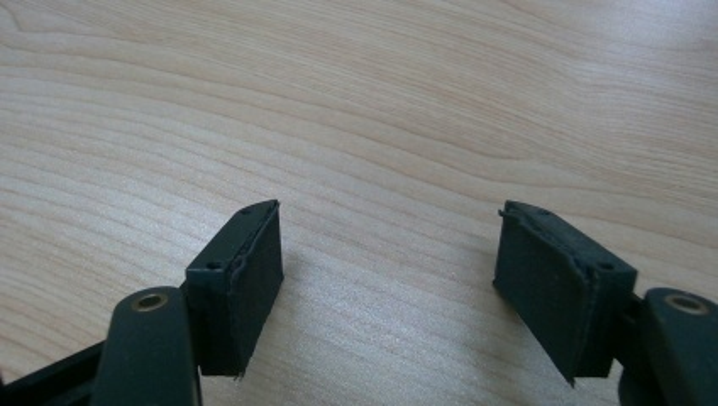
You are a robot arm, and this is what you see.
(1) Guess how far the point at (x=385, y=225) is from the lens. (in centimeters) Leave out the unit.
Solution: 11.5
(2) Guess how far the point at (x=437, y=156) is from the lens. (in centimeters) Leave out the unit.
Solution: 12.8
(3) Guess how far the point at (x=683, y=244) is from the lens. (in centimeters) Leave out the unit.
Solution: 11.1
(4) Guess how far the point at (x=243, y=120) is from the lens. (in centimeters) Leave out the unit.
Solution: 13.6
